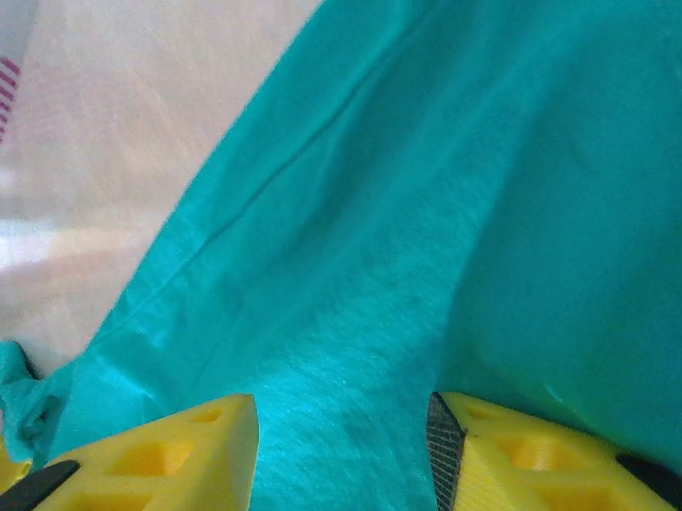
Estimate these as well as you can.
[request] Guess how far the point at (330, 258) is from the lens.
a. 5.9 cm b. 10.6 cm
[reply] b
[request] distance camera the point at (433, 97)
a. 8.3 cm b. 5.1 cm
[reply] a
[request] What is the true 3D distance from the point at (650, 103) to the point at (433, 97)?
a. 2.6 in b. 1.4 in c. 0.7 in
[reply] b
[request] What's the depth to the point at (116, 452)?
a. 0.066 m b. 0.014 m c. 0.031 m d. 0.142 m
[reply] a
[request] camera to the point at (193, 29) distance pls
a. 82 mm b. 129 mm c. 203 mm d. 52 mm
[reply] b
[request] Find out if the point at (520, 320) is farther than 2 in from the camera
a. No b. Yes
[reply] b
